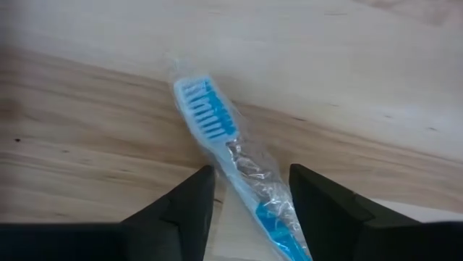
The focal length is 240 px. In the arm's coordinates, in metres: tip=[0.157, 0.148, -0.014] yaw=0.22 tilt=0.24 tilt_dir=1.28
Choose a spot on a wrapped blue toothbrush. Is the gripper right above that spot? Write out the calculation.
Wrapped blue toothbrush: pixel (231, 156)
Going straight down, the gripper lands at: (254, 173)
Error right in the image: about -0.012 m
Error up in the image: about 0.010 m
Image right, in the arm's axes = (cos(yaw), sin(yaw)) = (cos(0.22), sin(0.22)) = (0.976, 0.218)
Image up, in the arm's axes = (-sin(yaw), cos(yaw)) = (-0.218, 0.976)
Move = error right * image right + error up * image up = -0.012 * (0.976, 0.218) + 0.010 * (-0.218, 0.976) = (-0.014, 0.007) m
New position = tip + move = (0.157, 0.148) + (-0.014, 0.007) = (0.143, 0.155) m
Length of the move = sqrt((-0.014)^2 + 0.007^2) = 0.016 m
Lined up (within 0.02 m)? 0.016 < 0.02, so yes
